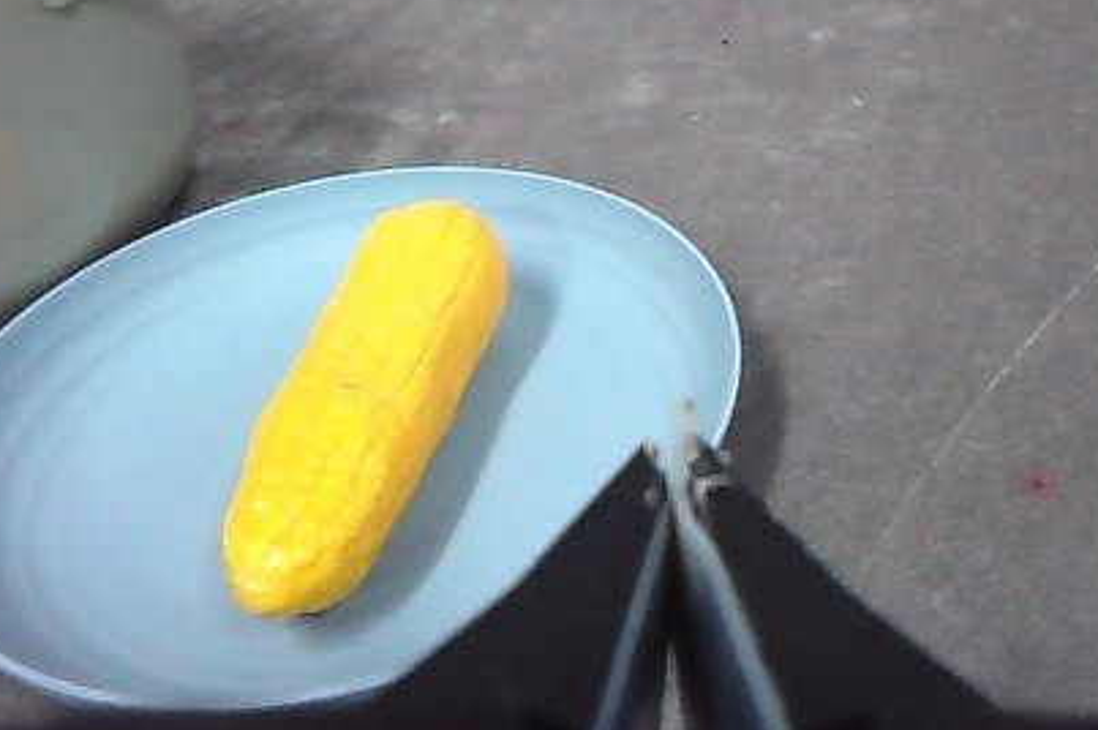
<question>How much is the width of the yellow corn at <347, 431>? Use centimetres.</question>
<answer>3.8 centimetres</answer>
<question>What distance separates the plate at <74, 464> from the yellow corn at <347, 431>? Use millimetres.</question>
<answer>89 millimetres</answer>
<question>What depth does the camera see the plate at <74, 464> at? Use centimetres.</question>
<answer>31.0 centimetres</answer>
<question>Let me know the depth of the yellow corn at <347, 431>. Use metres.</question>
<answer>0.270 metres</answer>
